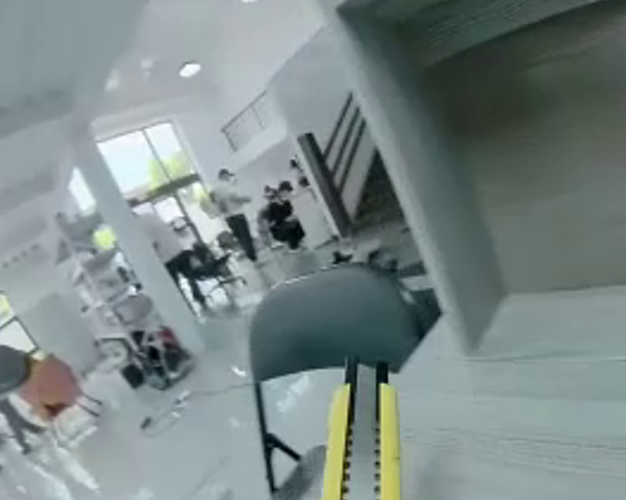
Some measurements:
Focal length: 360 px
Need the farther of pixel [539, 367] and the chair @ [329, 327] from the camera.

chair @ [329, 327]

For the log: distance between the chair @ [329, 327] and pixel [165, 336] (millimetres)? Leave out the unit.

3205

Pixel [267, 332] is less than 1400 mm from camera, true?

yes

